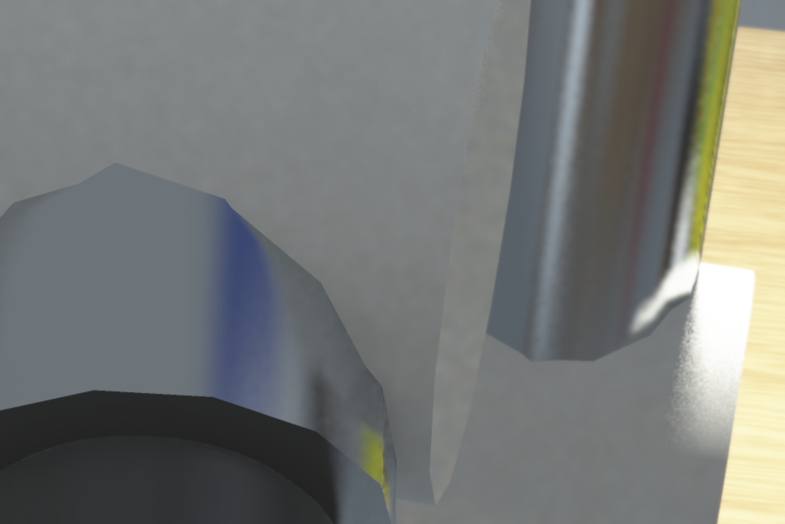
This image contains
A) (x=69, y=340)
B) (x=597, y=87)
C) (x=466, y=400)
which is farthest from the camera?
(x=597, y=87)

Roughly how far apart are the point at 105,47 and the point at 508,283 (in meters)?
0.312

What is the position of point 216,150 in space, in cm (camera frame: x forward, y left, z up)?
(37.4, 2.6, 1.6)

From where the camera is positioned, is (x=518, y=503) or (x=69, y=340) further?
(x=518, y=503)

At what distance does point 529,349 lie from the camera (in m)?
0.682

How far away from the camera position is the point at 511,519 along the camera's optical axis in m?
0.692

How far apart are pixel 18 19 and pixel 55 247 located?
0.036 meters

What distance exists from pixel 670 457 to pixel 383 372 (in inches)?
12.19

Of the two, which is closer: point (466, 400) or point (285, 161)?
point (285, 161)

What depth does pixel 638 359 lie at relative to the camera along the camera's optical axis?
0.682 m

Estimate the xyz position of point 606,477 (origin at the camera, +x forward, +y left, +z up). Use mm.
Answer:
(681, -57, -57)

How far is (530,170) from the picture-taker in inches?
26.20

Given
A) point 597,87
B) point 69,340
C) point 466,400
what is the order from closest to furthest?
point 69,340 → point 466,400 → point 597,87

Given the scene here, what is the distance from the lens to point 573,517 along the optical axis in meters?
0.686

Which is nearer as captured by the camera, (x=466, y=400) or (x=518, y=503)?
(x=466, y=400)

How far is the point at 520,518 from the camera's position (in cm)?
69.1

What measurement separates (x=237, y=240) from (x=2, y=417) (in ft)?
0.140

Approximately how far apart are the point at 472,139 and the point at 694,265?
32.5 cm

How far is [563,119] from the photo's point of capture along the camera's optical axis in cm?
65.6

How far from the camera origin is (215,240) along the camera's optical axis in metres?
0.369

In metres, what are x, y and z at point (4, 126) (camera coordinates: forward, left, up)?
(0.378, 0.057, 0.020)

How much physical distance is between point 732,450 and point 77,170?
617 mm

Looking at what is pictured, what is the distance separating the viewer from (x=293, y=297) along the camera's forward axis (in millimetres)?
370
